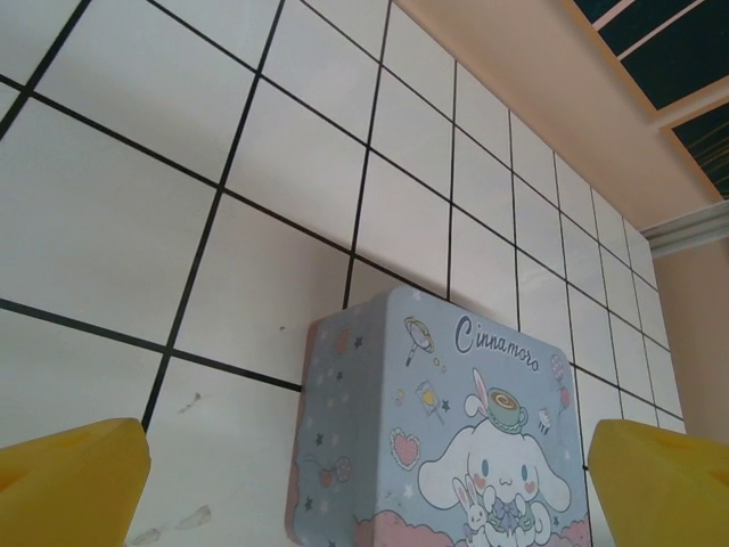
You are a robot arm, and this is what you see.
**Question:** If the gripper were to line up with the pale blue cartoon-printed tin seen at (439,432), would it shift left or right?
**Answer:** right

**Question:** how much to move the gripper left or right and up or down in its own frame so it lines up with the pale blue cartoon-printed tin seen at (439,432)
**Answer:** right: 0.035 meters, down: 0.090 meters

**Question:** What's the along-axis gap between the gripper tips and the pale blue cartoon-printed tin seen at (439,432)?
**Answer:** 0.091 meters

